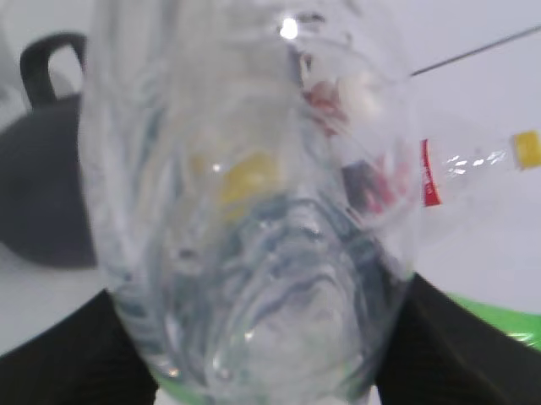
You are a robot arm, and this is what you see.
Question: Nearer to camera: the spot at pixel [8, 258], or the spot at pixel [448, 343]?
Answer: The spot at pixel [448, 343].

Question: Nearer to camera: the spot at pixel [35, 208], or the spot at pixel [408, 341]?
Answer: The spot at pixel [408, 341].

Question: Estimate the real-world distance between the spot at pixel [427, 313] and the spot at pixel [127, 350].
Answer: 6.0cm.

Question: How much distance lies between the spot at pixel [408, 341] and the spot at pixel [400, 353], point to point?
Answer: 0.7cm.

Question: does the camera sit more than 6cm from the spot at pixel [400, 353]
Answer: Yes.

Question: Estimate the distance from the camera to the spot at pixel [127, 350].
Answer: 8.4cm.

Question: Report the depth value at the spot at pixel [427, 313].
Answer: 8.0cm.

